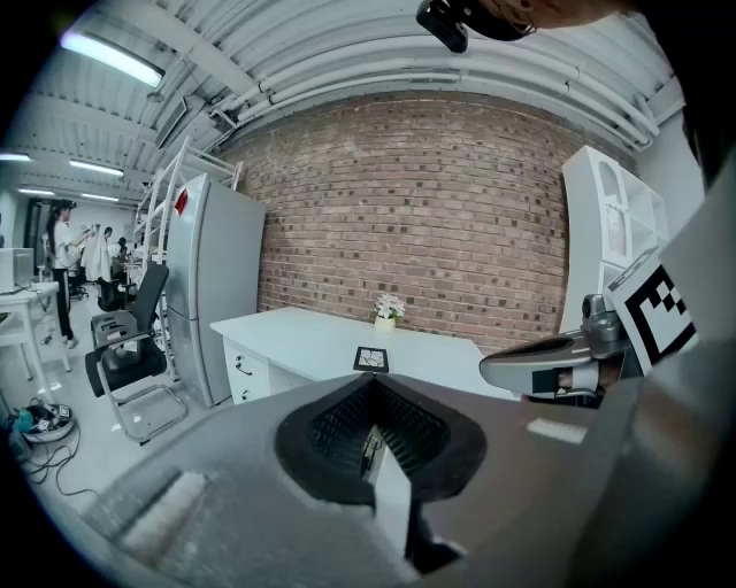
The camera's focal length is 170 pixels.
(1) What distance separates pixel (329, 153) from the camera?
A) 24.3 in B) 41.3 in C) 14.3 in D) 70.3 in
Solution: B) 41.3 in
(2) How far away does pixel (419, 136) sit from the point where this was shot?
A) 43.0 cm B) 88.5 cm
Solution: B) 88.5 cm
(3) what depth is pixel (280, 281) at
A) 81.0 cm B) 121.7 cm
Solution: B) 121.7 cm
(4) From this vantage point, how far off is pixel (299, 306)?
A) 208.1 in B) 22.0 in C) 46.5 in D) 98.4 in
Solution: C) 46.5 in
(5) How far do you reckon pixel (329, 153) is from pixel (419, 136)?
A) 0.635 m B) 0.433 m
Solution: A) 0.635 m
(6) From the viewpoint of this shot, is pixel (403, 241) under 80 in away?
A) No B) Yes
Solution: B) Yes
